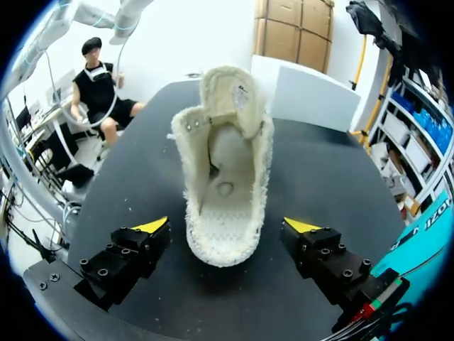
### To grasp the white shoe @ (225, 177), what opening width is needed (mm)? Digits only.
79

### Depth reading at the insole @ (225, 209) (mm)? Digits only.
170

